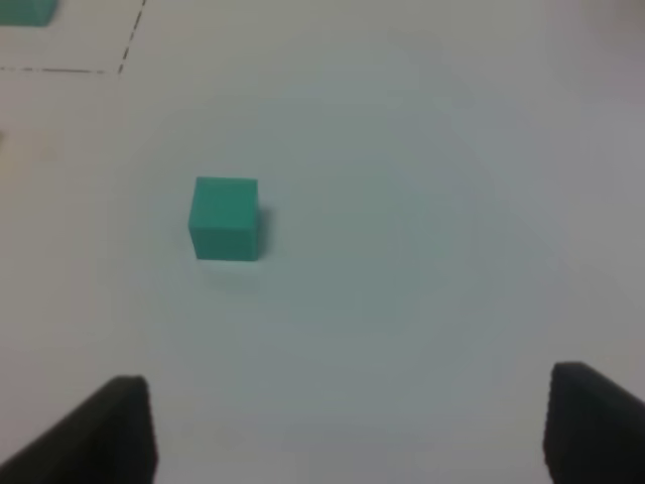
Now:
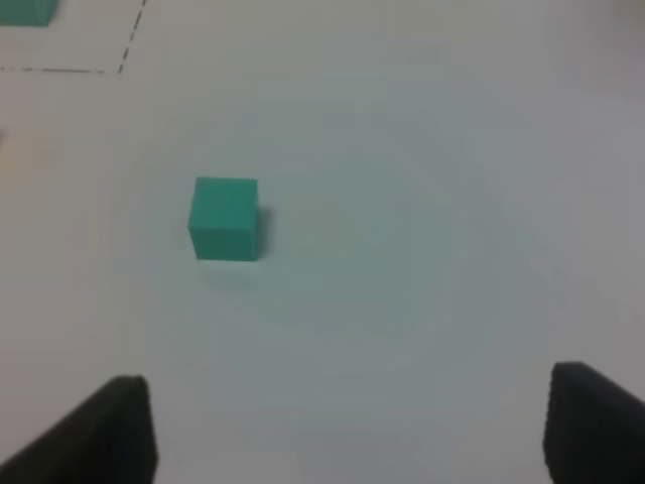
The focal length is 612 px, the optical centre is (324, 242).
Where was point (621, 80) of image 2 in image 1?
[622, 78]
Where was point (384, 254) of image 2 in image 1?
[384, 254]
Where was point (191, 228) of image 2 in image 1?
[191, 228]
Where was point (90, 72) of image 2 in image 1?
[89, 71]
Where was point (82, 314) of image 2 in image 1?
[81, 314]
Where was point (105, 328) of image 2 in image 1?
[105, 328]
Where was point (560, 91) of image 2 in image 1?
[561, 90]
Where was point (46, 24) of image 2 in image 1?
[46, 24]
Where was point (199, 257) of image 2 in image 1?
[198, 257]
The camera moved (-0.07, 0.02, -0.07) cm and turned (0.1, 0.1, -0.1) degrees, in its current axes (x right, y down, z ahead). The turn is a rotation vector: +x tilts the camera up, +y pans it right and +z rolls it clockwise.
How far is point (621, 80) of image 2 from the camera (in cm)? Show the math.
Match in image 1: (622, 78)
Lens distortion: small
Without the rotation = (622, 78) rotated by (-0.1, -0.1, 0.1) degrees = (621, 80)
Parallax in x = 621 − 621 = 0 px, too small to triangulate
Estimated depth ≈ 53.2 cm
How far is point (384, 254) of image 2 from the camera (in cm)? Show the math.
Match in image 1: (384, 254)
Lens distortion: small
Without the rotation = (384, 254) rotated by (-0.1, -0.1, 0.1) degrees = (383, 255)
Parallax in x = 383 − 384 = -1 px, too small to triangulate
Estimated depth ≈ 41.3 cm
